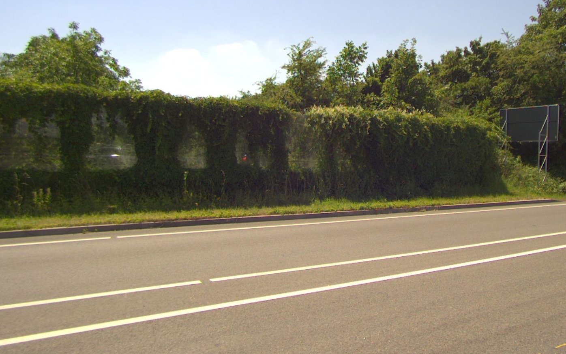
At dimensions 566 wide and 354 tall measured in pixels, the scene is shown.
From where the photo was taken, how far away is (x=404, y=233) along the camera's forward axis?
8.08m

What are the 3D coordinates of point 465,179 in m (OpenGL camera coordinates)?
(8.13, -0.13, -17.22)

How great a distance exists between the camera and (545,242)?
580cm

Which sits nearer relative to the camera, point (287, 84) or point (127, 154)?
point (127, 154)

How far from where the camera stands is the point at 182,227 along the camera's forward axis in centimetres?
850

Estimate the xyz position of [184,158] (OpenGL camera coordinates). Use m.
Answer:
(-3.02, 0.56, -12.64)

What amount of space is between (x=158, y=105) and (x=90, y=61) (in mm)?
18106

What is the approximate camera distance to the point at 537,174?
68.6 ft

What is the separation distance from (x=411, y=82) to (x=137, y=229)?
637 inches

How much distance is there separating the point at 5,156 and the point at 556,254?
12407mm

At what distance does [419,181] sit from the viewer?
633 inches

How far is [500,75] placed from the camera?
25184 mm

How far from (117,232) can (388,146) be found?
10474 mm

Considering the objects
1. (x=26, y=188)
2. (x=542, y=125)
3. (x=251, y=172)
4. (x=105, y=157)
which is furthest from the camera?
(x=542, y=125)

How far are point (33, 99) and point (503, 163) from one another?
21.2 metres

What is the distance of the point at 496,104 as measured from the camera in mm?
25235

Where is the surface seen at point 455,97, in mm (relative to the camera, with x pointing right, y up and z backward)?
(11406, 5030, -25411)

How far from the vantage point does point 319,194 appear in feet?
43.9

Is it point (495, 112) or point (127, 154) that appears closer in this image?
point (127, 154)

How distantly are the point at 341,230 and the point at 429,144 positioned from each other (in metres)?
9.67

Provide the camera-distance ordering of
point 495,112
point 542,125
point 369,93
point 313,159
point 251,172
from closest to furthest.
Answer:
point 251,172 < point 313,159 < point 542,125 < point 495,112 < point 369,93

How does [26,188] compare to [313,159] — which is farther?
[313,159]

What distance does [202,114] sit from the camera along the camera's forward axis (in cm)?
1239
